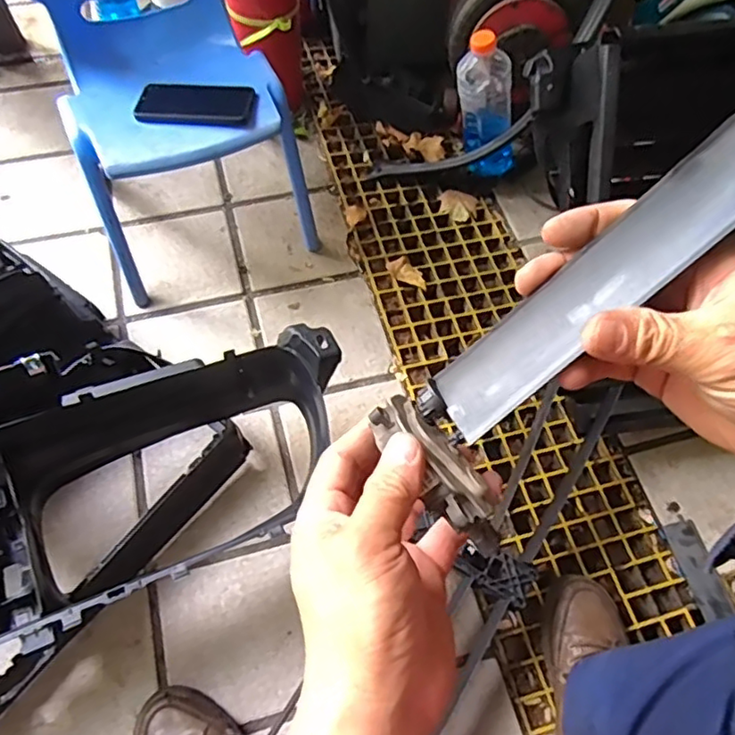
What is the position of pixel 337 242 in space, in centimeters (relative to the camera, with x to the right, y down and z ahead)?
(-5.6, -23.3, 114.7)

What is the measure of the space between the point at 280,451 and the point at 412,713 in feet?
2.30

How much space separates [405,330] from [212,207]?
449 mm

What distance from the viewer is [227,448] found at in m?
0.89

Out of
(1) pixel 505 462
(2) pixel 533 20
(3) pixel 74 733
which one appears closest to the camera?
(3) pixel 74 733

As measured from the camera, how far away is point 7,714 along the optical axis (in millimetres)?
754

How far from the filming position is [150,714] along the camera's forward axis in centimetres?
72.8

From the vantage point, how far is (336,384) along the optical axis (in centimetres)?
99.5

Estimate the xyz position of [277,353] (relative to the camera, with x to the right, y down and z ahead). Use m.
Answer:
(-0.117, -0.018, 0.805)

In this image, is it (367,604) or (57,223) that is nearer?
(367,604)

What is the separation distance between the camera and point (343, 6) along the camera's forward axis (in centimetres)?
120.4

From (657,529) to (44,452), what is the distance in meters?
0.85

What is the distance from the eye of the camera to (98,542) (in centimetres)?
85.6

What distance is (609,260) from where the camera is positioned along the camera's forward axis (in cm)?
29.7

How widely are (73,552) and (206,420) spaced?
0.26 meters

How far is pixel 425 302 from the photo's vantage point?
109.9 centimetres

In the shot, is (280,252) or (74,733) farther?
(280,252)

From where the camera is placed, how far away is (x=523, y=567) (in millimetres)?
764

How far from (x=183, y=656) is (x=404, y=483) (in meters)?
0.66

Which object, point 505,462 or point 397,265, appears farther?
point 397,265

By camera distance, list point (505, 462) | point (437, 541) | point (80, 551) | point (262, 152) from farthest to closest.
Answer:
1. point (262, 152)
2. point (505, 462)
3. point (80, 551)
4. point (437, 541)

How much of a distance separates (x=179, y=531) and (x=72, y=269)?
522 millimetres

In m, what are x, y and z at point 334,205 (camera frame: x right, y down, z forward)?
(-0.065, -0.312, 1.188)
